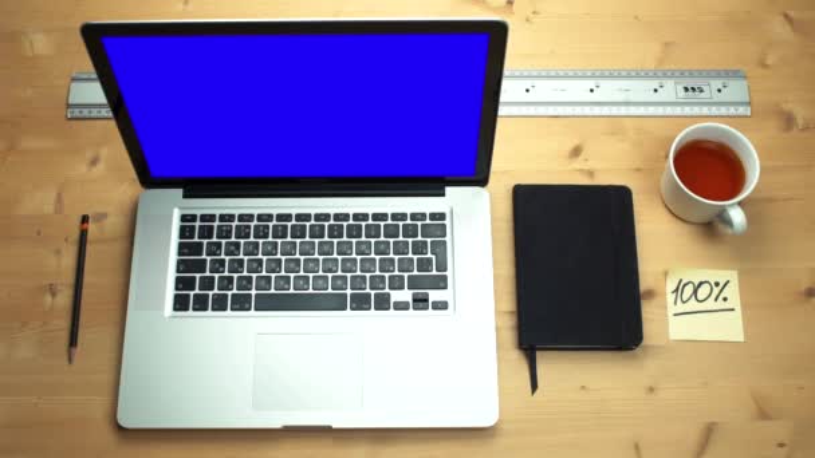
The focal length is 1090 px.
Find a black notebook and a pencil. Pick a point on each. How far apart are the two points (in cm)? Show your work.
Black notebook: pixel (575, 268), depth ≈ 110.4 cm
Pencil: pixel (78, 288), depth ≈ 111.7 cm
Gap across the image ≈ 50.9 cm
Depth gap = 111.7 - 110.4 = 1.3 cm
Total distance = sqrt(gap across the image^2 + depth gap^2) = sqrt(50.9^2 + 1.3^2) = 50.9 cm
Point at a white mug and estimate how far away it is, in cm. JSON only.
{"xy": [701, 204], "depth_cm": 108.9}
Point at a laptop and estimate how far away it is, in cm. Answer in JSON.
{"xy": [307, 221], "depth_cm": 110.3}
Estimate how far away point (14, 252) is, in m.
1.136
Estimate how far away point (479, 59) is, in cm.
97.9
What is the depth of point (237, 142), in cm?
106.9
